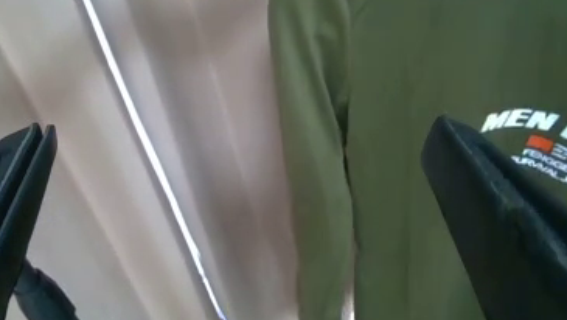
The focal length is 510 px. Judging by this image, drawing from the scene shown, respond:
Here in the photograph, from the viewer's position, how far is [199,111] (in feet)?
1.928

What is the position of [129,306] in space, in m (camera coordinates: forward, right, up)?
(0.770, -0.244, -0.234)

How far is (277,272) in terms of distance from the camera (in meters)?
0.840

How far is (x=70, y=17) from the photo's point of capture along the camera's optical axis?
463mm

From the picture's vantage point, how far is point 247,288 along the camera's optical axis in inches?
33.28

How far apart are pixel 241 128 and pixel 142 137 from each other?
0.123m

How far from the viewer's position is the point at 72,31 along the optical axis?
1.549ft

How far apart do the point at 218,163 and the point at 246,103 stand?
3.75 inches

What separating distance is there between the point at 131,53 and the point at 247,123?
173 millimetres

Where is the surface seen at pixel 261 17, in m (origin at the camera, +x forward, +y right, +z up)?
(0.541, -0.025, 0.153)

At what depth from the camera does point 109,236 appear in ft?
2.168

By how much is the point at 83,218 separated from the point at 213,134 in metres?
0.205

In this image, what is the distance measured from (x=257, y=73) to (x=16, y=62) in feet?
0.861

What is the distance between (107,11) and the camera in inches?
18.73

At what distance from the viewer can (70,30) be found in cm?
47.0

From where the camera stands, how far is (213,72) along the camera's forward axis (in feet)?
1.844

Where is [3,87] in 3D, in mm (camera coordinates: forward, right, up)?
(479, -288, 76)

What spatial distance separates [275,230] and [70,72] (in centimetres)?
39.7
